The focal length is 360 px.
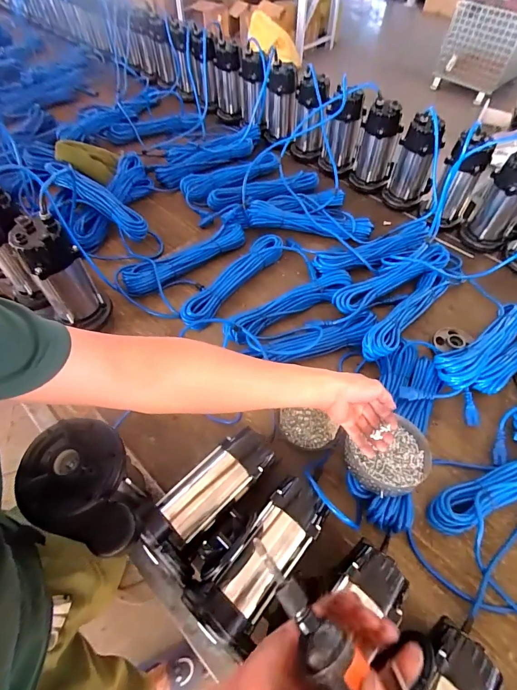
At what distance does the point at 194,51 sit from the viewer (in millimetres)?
1319

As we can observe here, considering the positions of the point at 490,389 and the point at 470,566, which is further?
the point at 490,389

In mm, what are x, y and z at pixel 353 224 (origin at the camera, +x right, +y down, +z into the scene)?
(268, -337, 1019)

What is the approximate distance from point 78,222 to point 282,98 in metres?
0.76

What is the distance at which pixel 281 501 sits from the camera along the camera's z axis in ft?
1.82

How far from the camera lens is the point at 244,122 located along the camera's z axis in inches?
52.65

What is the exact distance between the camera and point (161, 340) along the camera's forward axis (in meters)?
0.41

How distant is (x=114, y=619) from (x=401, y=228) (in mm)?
1545

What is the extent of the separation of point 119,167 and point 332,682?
4.001 ft

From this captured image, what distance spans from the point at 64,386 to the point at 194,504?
0.31 m

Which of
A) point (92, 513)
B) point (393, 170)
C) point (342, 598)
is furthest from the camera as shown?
point (393, 170)

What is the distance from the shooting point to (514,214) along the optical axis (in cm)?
97.3

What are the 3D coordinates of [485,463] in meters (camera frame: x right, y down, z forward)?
(0.425, 0.221, 0.678)

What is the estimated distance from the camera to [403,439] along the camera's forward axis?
2.073ft

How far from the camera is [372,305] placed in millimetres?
880

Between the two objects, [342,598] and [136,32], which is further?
[136,32]

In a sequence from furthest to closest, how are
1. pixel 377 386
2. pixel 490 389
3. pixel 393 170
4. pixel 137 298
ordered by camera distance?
pixel 393 170 → pixel 137 298 → pixel 490 389 → pixel 377 386

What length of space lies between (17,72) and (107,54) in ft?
1.33

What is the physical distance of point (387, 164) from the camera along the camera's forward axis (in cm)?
109.1

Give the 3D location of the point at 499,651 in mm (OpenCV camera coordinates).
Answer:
(350, 445, 528)

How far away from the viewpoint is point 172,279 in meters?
0.91

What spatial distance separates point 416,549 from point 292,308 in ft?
1.73

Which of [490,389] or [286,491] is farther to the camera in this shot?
[490,389]
